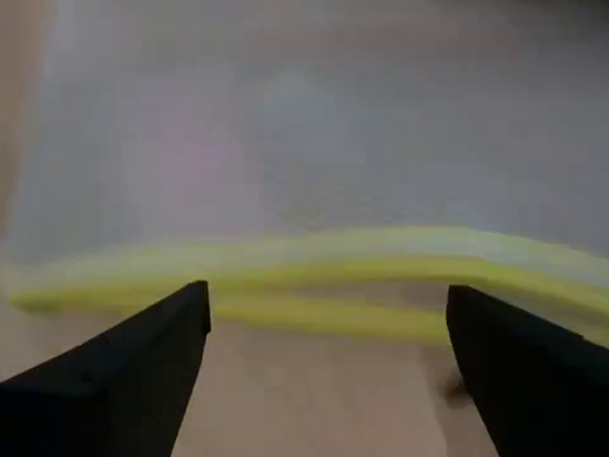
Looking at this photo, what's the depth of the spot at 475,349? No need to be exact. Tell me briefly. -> Looks like 9cm.
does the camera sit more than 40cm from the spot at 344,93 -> Nope
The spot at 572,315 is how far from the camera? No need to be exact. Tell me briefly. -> Roughly 19cm.
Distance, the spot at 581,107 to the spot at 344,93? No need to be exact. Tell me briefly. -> Close to 11cm.
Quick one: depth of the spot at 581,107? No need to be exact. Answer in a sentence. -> That's 19cm.
